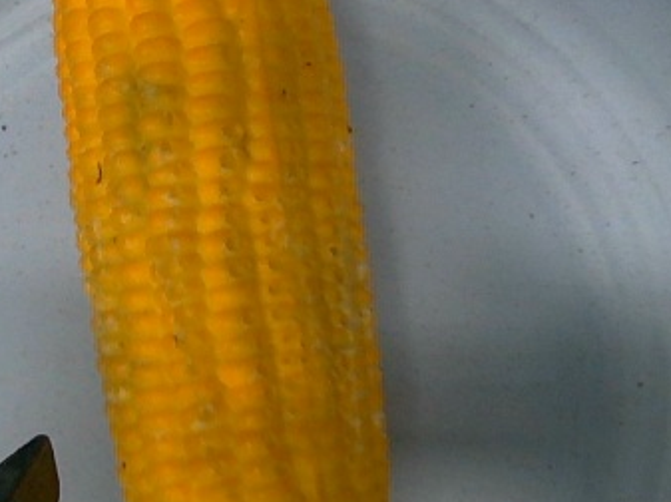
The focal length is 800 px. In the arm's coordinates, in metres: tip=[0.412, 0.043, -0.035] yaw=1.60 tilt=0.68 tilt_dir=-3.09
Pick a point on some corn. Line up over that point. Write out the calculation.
Corn: at (223, 309)
Where the gripper would land: (353, 446)
Gap right in the picture ≈ -0.020 m
Gap up in the picture ≈ 0.021 m
Picture right, in the arm's axes = (cos(yaw), sin(yaw)) = (cos(1.60), sin(1.60)) = (-0.029, 1.000)
Picture up, in the arm's axes = (-sin(yaw), cos(yaw)) = (-1.000, -0.029)
Move = gap right · picture right + gap up · picture up = -0.020 · (-0.029, 1.000) + 0.021 · (-1.000, -0.029) = (-0.020, -0.021) m
Goal = tip + move = (0.412, 0.043) + (-0.020, -0.021) = (0.392, 0.022) m
Distance to move = √((-0.020)² + (-0.021)²) = 0.029 m
Lined up to begin with (within 0.02 m)? 0.029 ≥ 0.02, so no
